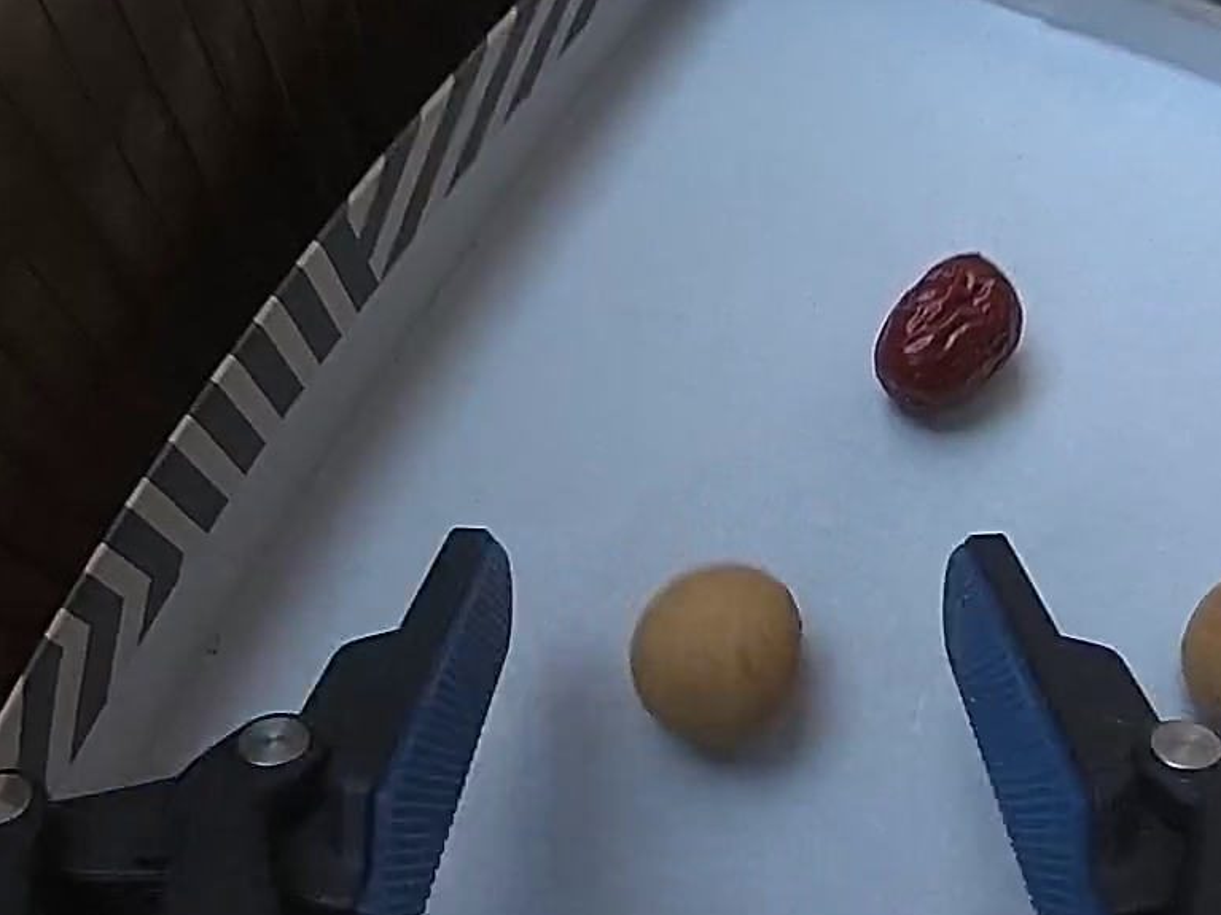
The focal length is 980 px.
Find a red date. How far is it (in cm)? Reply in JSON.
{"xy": [952, 328], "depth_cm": 15.1}
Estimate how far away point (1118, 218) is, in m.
0.187
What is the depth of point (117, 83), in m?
0.229
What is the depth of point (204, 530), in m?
0.127
